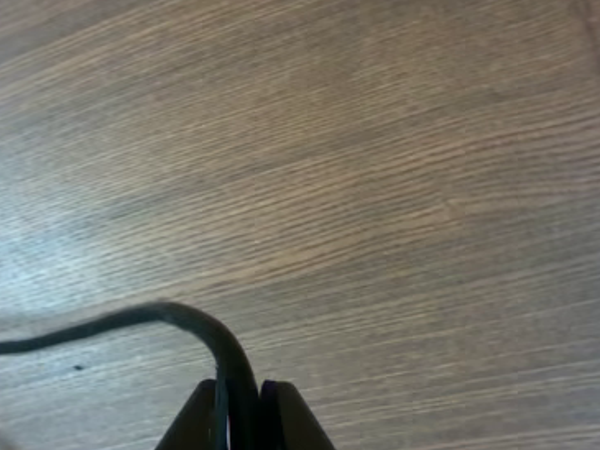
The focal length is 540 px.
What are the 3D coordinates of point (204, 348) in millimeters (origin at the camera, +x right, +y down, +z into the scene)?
(-46, 59, 253)

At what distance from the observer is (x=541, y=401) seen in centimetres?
23.5

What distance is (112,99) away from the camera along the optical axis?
26.1 cm

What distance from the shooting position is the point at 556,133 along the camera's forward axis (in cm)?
23.7

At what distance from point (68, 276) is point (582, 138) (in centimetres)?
24.6

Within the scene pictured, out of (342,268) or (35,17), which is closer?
(342,268)

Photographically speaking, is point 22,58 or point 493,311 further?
point 22,58

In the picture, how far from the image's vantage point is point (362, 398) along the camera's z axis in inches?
9.59

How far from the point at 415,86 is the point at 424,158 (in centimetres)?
3.3

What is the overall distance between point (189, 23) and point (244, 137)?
0.210ft

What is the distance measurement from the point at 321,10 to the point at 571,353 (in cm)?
18.6

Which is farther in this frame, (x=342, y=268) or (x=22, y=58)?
(x=22, y=58)

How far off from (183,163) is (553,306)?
176 mm

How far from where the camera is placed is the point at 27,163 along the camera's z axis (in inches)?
10.44

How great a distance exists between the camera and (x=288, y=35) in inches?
9.89

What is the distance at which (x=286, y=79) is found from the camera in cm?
25.1

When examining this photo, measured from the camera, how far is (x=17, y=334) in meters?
0.263

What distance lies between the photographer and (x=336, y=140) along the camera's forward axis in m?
0.248

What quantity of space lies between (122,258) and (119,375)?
0.057 meters

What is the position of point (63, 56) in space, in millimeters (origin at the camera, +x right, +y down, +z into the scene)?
(-123, -88, 264)

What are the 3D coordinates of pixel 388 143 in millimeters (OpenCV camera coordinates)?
(40, -37, 245)
